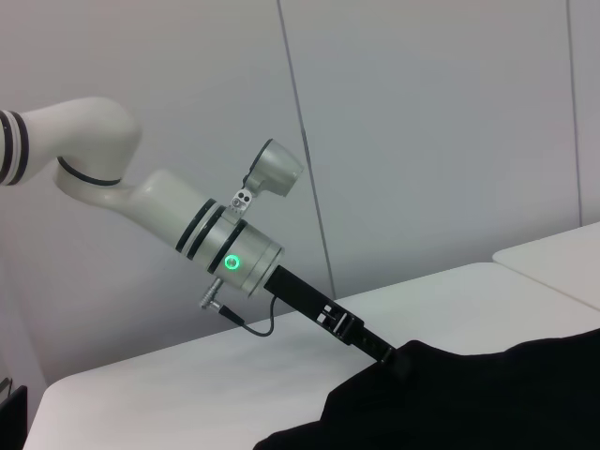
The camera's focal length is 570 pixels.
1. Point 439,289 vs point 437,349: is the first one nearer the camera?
No
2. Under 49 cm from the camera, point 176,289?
No
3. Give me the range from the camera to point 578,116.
81.4 cm
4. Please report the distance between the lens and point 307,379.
57.0 cm
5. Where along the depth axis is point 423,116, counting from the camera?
77.7 cm
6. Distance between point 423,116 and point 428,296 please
24.9 cm
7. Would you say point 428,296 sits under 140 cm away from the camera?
Yes
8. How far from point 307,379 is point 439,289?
23.2 cm
